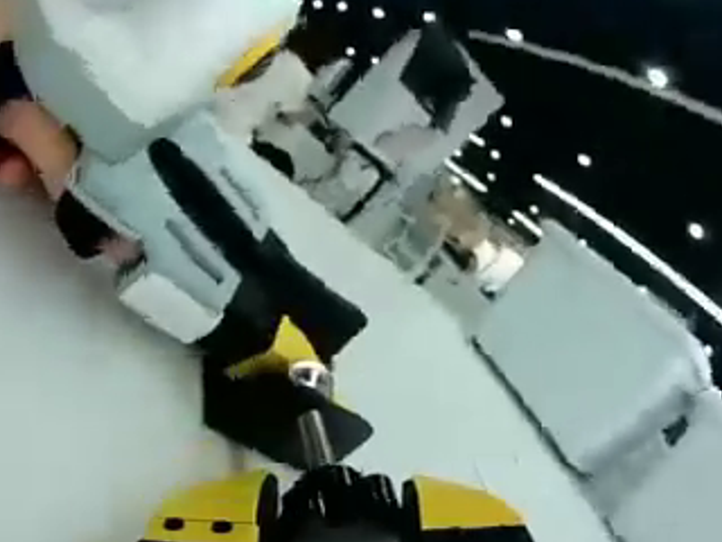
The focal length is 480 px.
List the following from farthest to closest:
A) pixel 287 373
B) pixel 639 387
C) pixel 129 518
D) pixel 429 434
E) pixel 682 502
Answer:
pixel 639 387
pixel 682 502
pixel 429 434
pixel 287 373
pixel 129 518

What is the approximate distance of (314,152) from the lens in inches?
87.18

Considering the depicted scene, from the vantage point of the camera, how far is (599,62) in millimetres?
3183

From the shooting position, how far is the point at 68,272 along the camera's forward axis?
0.474 ft

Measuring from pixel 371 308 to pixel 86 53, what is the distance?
0.418 m

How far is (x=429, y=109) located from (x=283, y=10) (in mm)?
2082

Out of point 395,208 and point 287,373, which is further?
point 395,208

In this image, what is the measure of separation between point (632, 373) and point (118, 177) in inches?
29.17

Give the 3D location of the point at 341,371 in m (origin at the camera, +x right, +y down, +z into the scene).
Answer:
(-0.012, 0.065, 0.302)

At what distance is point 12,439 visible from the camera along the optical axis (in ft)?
0.272

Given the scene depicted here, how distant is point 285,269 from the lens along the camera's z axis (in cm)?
18.3

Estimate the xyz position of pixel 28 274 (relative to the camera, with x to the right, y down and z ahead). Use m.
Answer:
(-0.106, 0.002, 0.126)

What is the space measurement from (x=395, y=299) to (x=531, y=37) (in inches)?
154.00

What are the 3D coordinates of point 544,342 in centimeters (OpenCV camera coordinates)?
(32.3, 12.7, 79.2)

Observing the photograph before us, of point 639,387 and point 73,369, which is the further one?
point 639,387

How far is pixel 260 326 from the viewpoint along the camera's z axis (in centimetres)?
16.1

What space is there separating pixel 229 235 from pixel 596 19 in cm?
364.8

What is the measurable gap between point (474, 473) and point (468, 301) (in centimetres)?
279.6

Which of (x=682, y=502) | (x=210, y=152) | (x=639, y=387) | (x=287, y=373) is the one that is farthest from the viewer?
(x=639, y=387)

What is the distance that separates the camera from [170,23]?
0.102 metres

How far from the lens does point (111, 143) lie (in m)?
0.117

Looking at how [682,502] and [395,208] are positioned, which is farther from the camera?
[395,208]

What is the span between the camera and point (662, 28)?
7.678ft
